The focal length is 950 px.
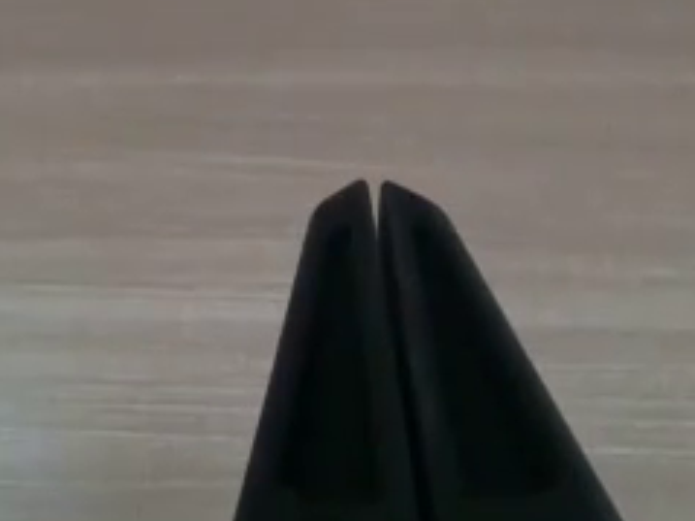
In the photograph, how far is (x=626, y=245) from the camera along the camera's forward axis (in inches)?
16.94

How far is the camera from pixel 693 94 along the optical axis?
479 millimetres

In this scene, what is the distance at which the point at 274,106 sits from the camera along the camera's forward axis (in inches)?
18.45

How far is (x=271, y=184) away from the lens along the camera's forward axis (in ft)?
1.451

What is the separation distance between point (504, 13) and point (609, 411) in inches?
8.85

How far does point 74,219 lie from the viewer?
0.429 m

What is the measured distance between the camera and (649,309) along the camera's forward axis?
414 mm

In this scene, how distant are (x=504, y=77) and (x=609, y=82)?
5.2 centimetres

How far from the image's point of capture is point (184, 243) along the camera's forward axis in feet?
1.391

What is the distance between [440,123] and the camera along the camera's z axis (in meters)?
0.465

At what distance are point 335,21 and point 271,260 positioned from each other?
0.151 metres

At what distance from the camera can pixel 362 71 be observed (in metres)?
0.482

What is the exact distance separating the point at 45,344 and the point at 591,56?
0.992 feet

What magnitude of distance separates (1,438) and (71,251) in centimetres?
9.0

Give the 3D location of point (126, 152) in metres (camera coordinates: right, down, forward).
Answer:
(-0.106, -0.052, 0.451)

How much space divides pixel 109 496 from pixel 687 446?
0.227 m

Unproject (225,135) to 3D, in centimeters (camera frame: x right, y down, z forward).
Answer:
(-5.9, -6.0, 45.8)

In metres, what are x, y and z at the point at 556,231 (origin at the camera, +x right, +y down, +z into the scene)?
(0.093, -0.013, 0.433)
